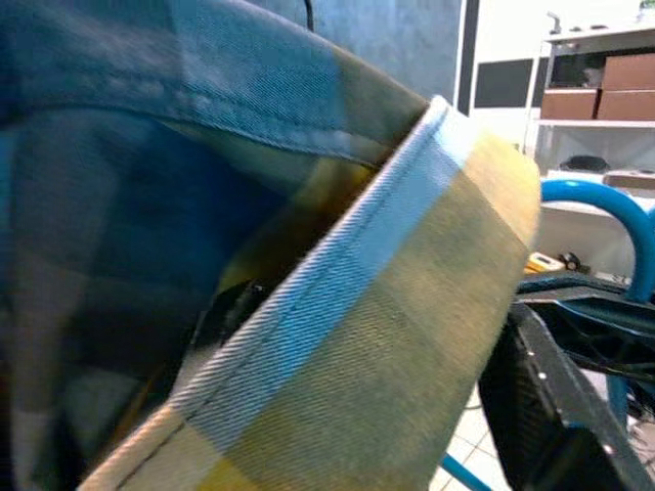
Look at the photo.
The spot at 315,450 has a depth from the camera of 3 inches.
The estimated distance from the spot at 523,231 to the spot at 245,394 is 3 inches.
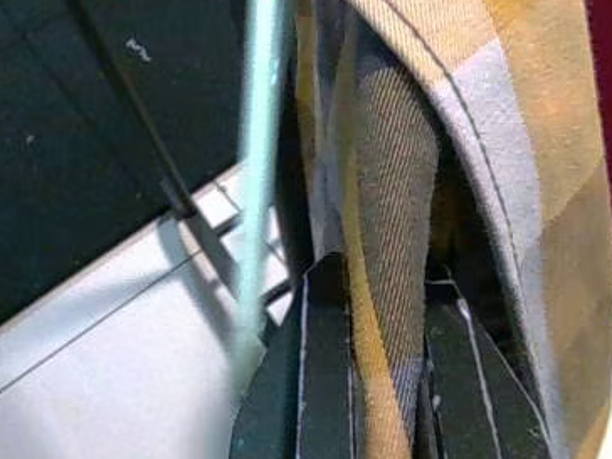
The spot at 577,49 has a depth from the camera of 4 inches.
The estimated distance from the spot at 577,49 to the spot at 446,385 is 2 inches.
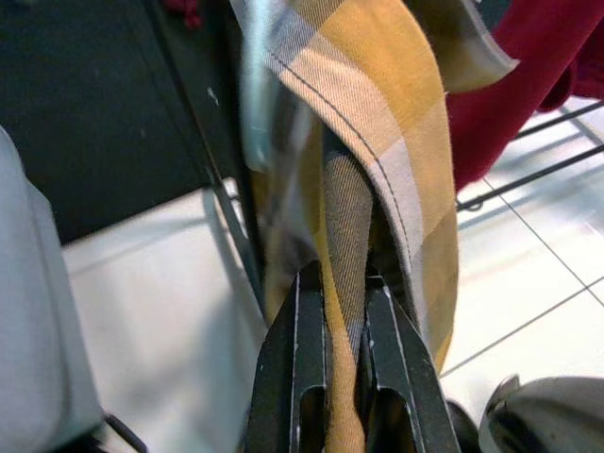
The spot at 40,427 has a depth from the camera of 16 inches.
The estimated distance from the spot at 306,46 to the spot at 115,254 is 36 inches.
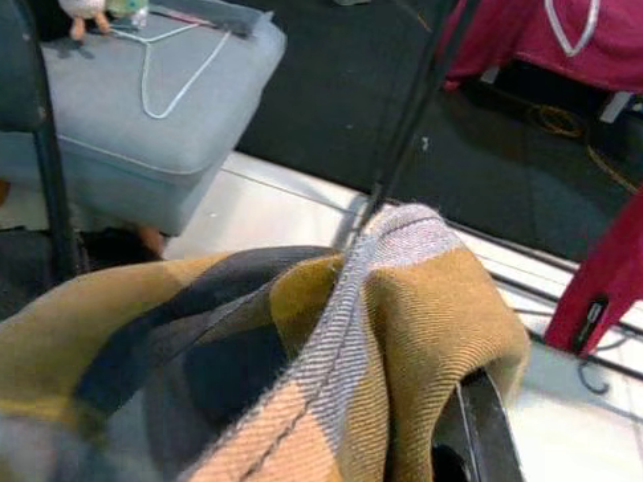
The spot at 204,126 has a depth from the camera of 33 inches.
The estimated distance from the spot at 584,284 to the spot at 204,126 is 23 inches.
